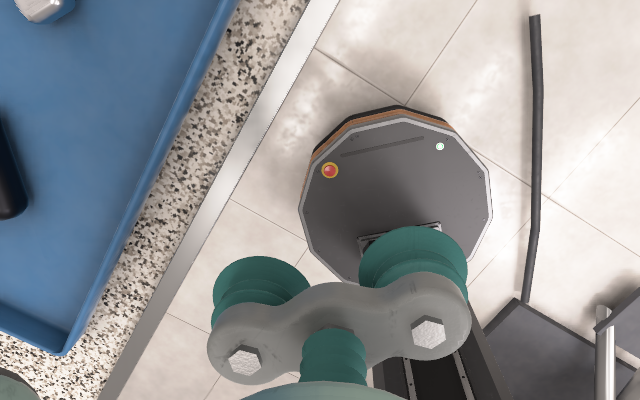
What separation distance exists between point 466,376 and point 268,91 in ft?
1.89

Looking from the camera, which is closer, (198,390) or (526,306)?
(526,306)

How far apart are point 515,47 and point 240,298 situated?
4.536ft

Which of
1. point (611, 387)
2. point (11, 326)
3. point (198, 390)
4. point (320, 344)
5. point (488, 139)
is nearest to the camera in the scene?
point (320, 344)

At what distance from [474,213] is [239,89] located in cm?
91.5

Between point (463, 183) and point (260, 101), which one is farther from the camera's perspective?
point (463, 183)

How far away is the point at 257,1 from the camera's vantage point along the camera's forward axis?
0.44 meters

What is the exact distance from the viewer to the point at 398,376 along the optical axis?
747mm

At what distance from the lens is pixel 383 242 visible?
12.2 centimetres

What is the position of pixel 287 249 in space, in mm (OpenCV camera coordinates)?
(-123, 187, 1570)

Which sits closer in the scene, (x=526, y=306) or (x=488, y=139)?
(x=488, y=139)

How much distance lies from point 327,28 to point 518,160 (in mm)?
760

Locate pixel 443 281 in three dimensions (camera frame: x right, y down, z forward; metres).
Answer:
(0.031, 0.021, 0.105)

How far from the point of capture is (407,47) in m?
1.27

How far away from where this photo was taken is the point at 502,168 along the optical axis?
1404 mm

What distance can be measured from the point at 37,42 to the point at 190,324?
1470 millimetres

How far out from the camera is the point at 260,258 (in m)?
0.13

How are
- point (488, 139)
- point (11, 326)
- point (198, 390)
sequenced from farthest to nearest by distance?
point (198, 390) → point (488, 139) → point (11, 326)

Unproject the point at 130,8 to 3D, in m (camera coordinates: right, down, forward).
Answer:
(-0.200, -0.202, 0.440)

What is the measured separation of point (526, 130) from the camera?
53.16 inches

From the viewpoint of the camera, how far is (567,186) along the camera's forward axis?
1.42 m

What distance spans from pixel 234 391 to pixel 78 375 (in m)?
1.34

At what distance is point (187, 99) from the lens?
449mm
